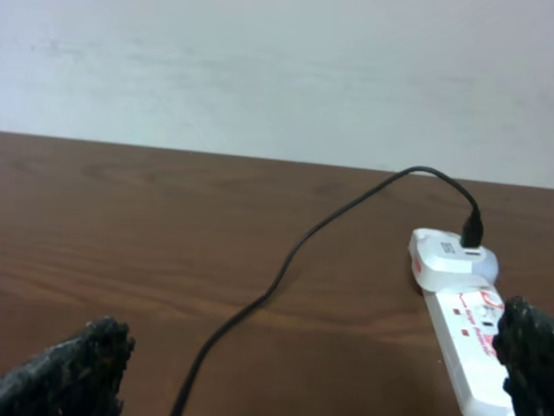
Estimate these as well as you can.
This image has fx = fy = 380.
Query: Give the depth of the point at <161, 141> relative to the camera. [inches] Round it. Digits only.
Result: 25
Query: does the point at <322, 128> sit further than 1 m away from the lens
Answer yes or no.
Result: no
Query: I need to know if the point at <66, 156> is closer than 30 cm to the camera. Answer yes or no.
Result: no
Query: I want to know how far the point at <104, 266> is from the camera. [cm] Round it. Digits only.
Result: 38
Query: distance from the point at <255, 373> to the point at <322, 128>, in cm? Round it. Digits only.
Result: 41
